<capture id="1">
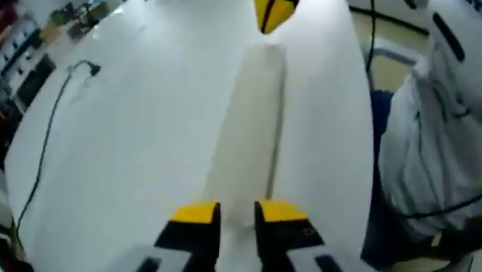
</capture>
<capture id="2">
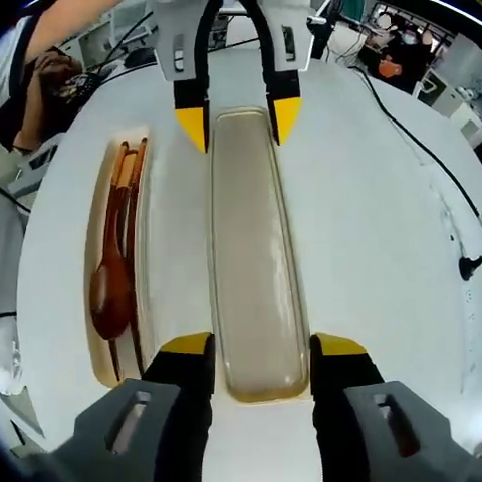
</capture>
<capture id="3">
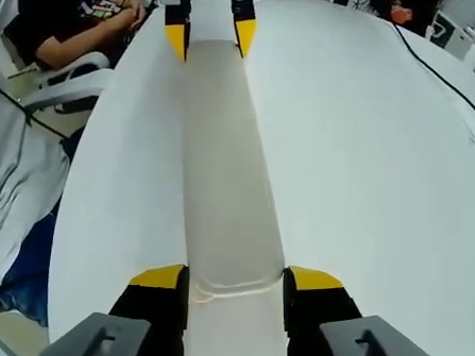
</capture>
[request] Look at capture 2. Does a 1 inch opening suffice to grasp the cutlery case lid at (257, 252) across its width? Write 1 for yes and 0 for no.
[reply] 0
